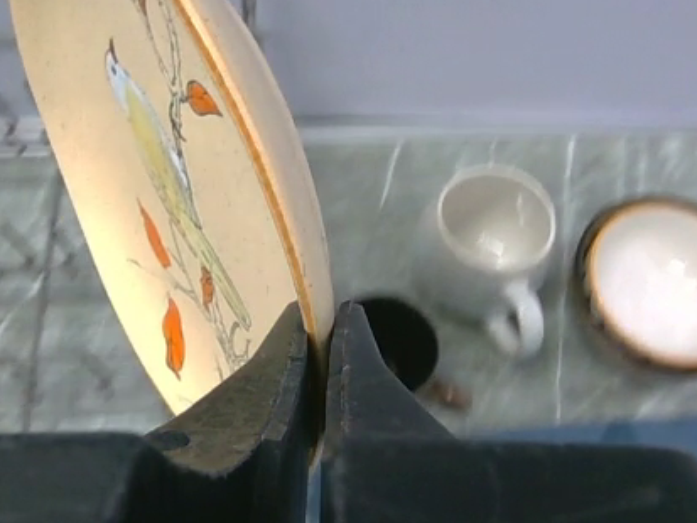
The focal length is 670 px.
pixel (53, 2) camera depth - 207mm
direct distance pixel (53, 2)–pixel (97, 400) - 314mm
depth to pixel (564, 380) - 476mm
distance camera to pixel (399, 53) - 499mm
distant one of pixel (497, 132), pixel (129, 130) - pixel (497, 132)
pixel (363, 285) depth - 500mm
